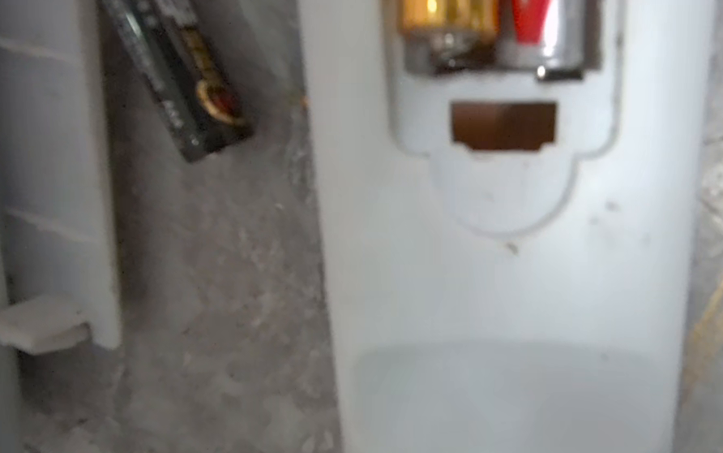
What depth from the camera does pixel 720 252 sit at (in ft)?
0.237

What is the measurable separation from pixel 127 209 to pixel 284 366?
0.036 meters

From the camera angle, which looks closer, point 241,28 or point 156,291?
point 241,28

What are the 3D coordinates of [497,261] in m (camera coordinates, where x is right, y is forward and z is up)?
(0.016, 0.064, -0.004)

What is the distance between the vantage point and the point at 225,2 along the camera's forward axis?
86 mm

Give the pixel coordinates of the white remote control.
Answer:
(499, 282)

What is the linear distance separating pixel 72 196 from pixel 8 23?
0.080 feet

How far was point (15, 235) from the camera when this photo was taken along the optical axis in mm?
107

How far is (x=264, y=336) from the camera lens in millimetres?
104

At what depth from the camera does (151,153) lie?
99 millimetres

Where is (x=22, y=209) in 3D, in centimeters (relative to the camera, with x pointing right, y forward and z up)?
(-5.2, 10.4, 0.3)

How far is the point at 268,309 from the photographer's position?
10.2cm

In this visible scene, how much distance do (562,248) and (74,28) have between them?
73 mm

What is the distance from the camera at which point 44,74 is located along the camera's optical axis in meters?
0.092

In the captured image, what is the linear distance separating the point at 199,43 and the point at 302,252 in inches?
1.30

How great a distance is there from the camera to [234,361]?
0.355 feet
